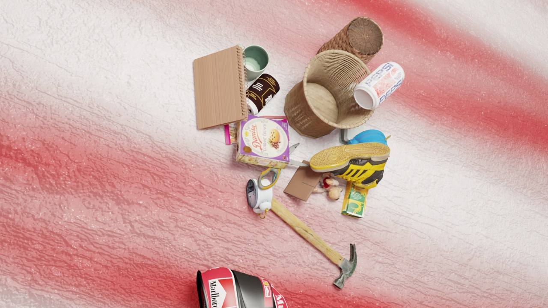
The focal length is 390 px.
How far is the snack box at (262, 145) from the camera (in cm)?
111.6
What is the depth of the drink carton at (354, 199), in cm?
121.6
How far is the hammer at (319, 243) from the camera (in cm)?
115.7
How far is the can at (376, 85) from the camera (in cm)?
105.4
